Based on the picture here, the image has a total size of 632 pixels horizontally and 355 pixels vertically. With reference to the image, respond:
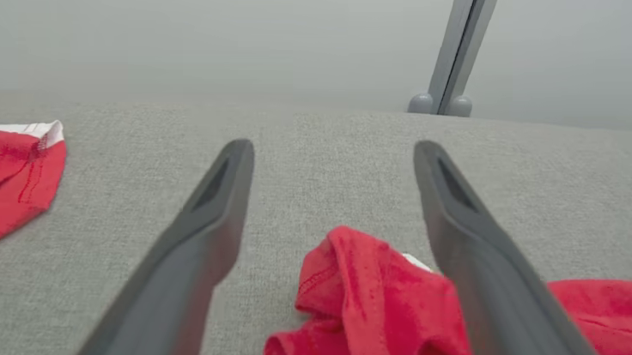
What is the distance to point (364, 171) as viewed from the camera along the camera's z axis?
0.309 m

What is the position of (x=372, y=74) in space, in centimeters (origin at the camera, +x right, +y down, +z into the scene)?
(9.1, -16.7, 65.9)

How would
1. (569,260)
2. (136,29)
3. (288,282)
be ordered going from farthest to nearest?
(136,29) → (569,260) → (288,282)

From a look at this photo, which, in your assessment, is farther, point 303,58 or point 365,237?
point 303,58

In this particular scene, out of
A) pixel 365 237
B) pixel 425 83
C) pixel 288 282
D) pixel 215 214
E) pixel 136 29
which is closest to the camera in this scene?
pixel 215 214

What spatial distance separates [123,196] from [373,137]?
0.192 metres

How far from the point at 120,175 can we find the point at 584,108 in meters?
0.750

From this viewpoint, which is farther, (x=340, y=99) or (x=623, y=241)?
(x=340, y=99)

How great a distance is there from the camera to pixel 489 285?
70mm

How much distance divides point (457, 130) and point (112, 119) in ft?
0.969

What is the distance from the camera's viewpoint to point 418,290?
186mm

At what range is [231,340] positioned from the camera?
0.671 ft

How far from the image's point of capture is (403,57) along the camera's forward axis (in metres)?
0.642

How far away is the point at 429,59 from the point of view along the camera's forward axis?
645 mm

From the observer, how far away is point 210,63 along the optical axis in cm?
64.8

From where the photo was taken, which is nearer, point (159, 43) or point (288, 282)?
point (288, 282)

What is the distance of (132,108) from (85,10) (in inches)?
13.50

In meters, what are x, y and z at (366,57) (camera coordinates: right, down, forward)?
(0.079, -0.189, 0.641)

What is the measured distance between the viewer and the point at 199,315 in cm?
7.4

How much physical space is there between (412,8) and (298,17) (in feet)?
0.560

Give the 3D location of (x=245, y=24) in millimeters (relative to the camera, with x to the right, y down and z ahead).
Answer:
(-106, -227, 606)

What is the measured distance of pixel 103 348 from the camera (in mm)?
62

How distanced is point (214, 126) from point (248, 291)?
0.165 m
